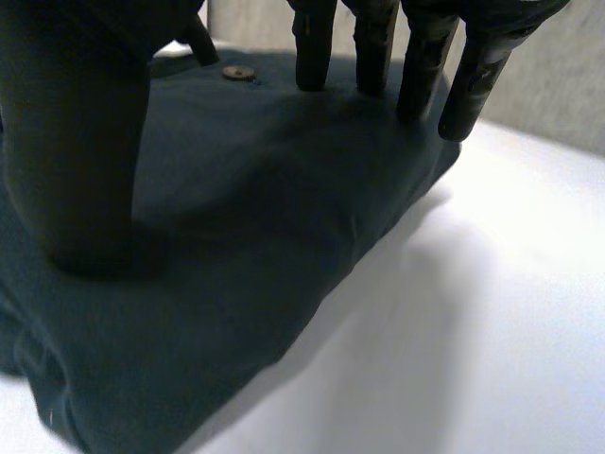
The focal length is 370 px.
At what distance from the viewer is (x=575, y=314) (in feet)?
0.63

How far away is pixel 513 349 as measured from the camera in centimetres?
16.8

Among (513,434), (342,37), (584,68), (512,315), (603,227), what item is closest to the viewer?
(513,434)

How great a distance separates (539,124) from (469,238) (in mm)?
359

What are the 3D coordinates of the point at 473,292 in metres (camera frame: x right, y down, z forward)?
(0.092, 0.036, 0.197)

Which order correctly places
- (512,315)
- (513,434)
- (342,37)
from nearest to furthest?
(513,434) → (512,315) → (342,37)

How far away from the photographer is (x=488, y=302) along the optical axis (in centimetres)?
19.2

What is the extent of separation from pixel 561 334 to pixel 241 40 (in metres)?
0.79

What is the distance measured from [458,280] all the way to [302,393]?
0.11 meters

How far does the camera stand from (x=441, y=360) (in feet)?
0.51

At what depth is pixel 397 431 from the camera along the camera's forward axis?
0.418ft

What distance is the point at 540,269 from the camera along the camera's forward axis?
22.1 cm

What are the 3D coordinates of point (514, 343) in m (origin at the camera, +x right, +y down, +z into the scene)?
(0.100, 0.055, 0.171)

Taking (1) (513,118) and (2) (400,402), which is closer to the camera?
(2) (400,402)

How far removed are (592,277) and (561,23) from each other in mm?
380

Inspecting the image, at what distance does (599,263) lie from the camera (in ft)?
0.76

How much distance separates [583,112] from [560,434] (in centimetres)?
46.3

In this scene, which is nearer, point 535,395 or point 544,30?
point 535,395

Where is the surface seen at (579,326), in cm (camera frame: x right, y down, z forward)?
(14.1, 5.2, 18.6)

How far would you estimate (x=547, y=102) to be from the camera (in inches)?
18.72

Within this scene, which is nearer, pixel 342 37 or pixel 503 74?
pixel 503 74

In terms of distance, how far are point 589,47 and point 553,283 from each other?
38.2 centimetres

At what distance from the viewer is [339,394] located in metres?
0.14
